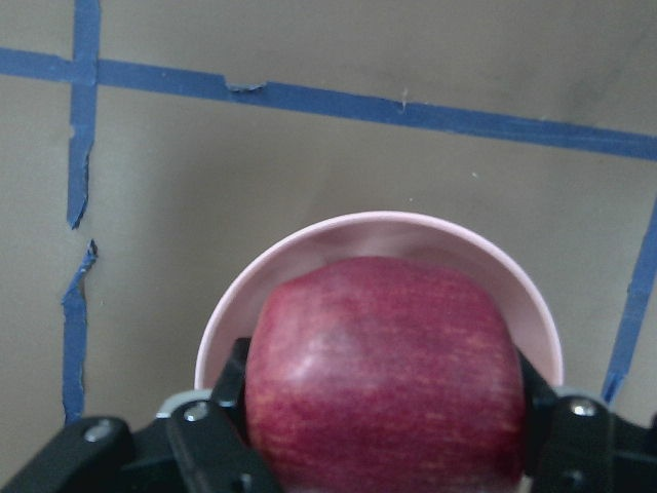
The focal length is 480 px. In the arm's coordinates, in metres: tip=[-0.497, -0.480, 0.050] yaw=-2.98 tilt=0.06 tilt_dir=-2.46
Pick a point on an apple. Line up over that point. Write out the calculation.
Apple: pixel (384, 379)
Where the gripper would land: (371, 361)
Error right in the image ~ -0.001 m
Error up in the image ~ 0.014 m (measured in the arm's xy plane; from this camera angle, the point appears below the landing spot)
Image right, in the arm's axes = (cos(yaw), sin(yaw)) = (cos(-2.98), sin(-2.98)) = (-0.987, -0.161)
Image up, in the arm's axes = (-sin(yaw), cos(yaw)) = (0.161, -0.987)
Move = error right * image right + error up * image up = -0.001 * (-0.987, -0.161) + 0.014 * (0.161, -0.987) = (0.003, -0.014) m
Goal = tip + move = (-0.497, -0.480) + (0.003, -0.014) = (-0.494, -0.494) m
Length of the move = sqrt(0.003**2 + (-0.014)**2) = 0.014 m
Lined up to begin with (within 0.02 m)? 0.014 < 0.02, so yes
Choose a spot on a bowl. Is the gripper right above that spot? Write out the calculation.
Bowl: pixel (388, 233)
Where the gripper would land: (371, 361)
Error right in the image ~ 0.009 m
Error up in the image ~ 0.039 m
Image right, in the arm's axes = (cos(yaw), sin(yaw)) = (cos(-2.98), sin(-2.98)) = (-0.987, -0.161)
Image up, in the arm's axes = (-sin(yaw), cos(yaw)) = (0.161, -0.987)
Move = error right * image right + error up * image up = 0.009 * (-0.987, -0.161) + 0.039 * (0.161, -0.987) = (-0.003, -0.040) m
Goal = tip + move = (-0.497, -0.480) + (-0.003, -0.040) = (-0.500, -0.520) m
Length of the move = sqrt((-0.003)**2 + (-0.040)**2) = 0.040 m
Lined up (within 0.02 m)? 0.040 >= 0.02, so no
